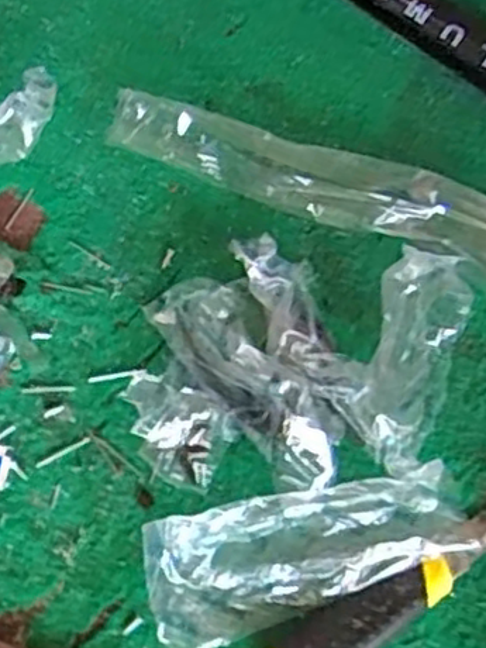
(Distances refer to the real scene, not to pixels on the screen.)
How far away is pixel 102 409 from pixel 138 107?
0.21 meters

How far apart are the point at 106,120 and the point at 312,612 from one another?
0.36 meters

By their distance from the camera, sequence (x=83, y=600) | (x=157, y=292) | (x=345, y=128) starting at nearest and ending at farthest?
(x=83, y=600), (x=157, y=292), (x=345, y=128)

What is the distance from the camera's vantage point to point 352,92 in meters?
0.64

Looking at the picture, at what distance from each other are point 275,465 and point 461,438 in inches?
4.75

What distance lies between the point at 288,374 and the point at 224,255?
0.348 feet

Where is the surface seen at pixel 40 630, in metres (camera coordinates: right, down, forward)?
(-0.114, 0.170, 0.493)

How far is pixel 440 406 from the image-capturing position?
556mm

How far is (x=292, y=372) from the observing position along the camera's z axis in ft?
1.69

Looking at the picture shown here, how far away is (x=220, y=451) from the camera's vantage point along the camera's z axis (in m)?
0.54

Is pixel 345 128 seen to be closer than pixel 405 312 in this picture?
No

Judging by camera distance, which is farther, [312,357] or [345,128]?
[345,128]

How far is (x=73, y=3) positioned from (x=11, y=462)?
0.37 meters

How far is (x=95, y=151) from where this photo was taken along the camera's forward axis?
24.05 inches

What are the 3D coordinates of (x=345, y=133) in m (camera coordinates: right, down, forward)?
(0.073, -0.138, 0.628)

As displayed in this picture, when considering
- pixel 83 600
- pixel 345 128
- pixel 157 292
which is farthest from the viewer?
pixel 345 128

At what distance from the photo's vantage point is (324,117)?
0.63 metres

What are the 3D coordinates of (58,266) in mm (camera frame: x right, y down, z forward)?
(-125, -39, 574)

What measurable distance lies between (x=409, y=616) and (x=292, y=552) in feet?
0.23

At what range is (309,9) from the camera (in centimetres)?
66.7

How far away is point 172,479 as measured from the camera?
1.725 feet

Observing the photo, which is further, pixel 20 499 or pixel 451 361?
pixel 451 361

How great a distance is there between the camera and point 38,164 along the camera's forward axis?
23.95 inches
